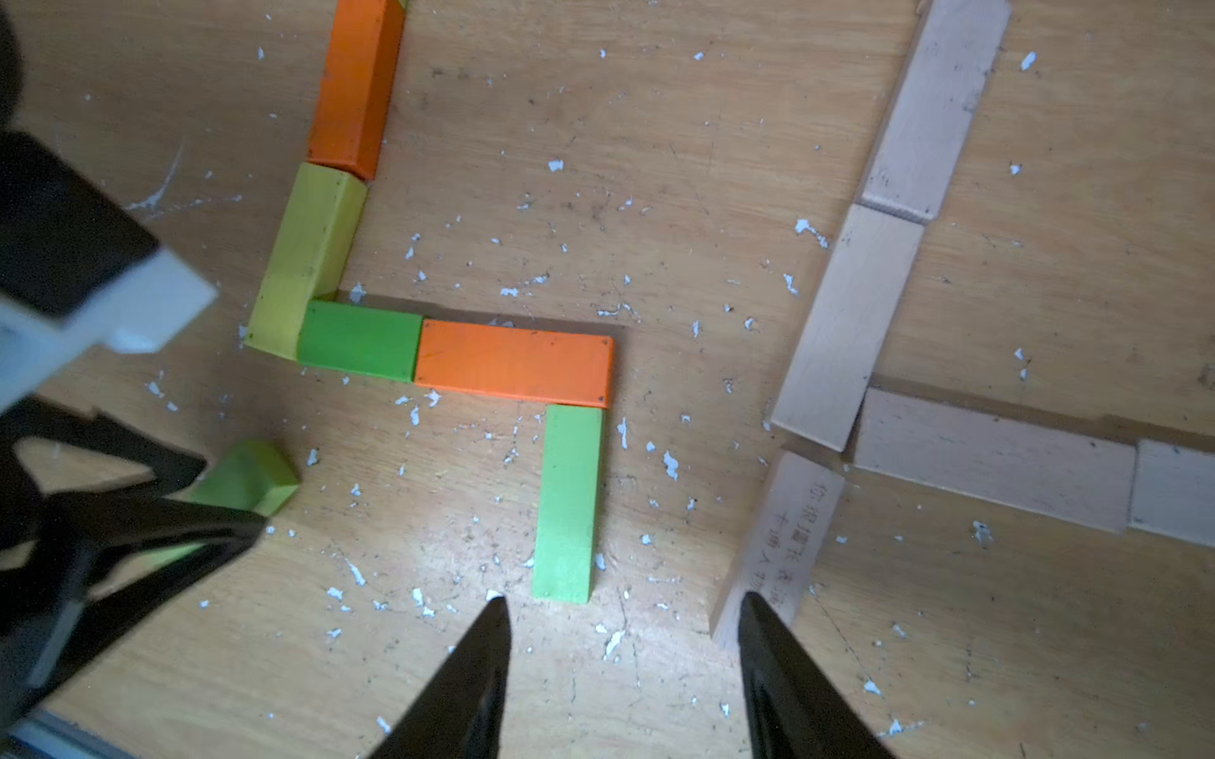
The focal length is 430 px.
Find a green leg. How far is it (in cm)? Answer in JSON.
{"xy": [567, 502], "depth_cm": 17.9}
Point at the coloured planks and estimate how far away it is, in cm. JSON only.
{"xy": [516, 369], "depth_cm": 18.6}
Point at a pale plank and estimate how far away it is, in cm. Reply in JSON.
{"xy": [782, 533], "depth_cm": 16.3}
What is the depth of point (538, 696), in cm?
18.3
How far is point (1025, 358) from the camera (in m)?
0.169
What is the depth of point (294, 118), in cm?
23.3
